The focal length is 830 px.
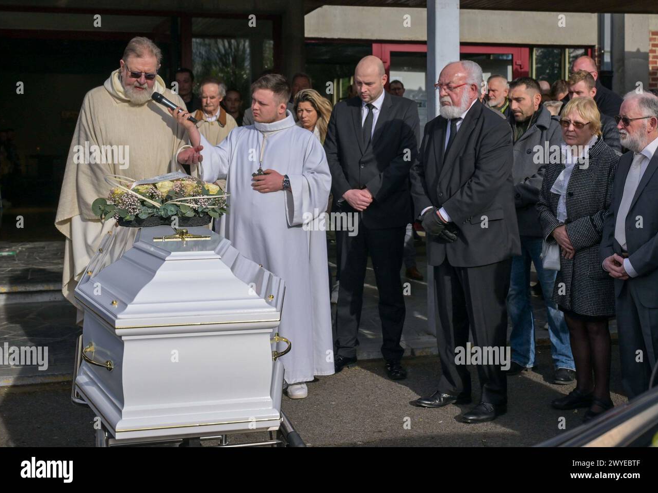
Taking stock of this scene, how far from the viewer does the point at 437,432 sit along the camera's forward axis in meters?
4.75

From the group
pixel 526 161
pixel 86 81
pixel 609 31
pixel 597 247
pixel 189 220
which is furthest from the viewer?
pixel 86 81

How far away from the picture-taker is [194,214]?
3.81 m

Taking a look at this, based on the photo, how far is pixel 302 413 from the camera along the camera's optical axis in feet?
16.8

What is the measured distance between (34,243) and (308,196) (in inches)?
254

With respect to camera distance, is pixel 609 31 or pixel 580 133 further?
pixel 609 31

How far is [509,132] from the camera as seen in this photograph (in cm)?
503

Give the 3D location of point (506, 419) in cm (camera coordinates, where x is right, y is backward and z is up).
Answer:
(106, -497, -104)

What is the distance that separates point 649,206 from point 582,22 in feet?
33.1

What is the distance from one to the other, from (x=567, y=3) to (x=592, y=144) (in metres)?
5.05

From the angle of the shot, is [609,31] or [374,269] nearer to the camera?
[374,269]

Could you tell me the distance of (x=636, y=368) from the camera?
4661mm

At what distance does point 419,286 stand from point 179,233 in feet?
18.2

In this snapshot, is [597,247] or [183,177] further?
[597,247]

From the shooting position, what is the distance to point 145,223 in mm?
3917

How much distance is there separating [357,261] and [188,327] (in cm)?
320

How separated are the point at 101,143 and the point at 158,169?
40cm

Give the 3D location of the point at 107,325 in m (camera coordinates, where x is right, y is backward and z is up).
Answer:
(-0.81, -3.02, -0.29)

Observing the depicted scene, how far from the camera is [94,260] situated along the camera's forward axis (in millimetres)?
4236

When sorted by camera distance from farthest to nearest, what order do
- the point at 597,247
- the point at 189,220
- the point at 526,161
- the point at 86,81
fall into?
the point at 86,81 → the point at 526,161 → the point at 597,247 → the point at 189,220

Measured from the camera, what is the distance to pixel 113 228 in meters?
4.89

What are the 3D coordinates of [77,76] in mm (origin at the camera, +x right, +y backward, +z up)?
(-6126, -20197, 4136)

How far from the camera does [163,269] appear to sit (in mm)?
3030
